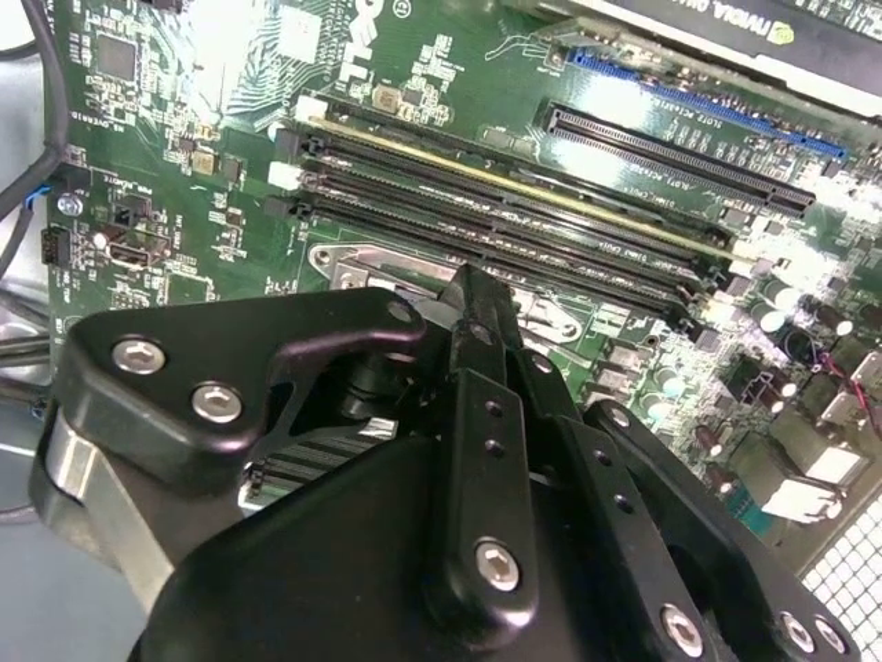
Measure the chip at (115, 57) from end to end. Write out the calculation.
Physical span ≈ 1.2 cm
Endpoints: (97, 52), (135, 63)
Span in pixels = sqrt((135 - 97)^2 + (63 - 52)^2) = 40 px
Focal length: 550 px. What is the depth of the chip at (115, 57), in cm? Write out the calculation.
Distance = focal length * physical span / span in pixels = 550 * 1.2 / 40 = 16.5 cm
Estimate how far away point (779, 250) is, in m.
0.192
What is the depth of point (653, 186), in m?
0.182
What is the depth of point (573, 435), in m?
0.096
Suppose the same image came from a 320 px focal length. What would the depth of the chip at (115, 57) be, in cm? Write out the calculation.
Distance = focal length * physical span / span in pixels = 320 * 1.2 / 40 = 9.6 cm
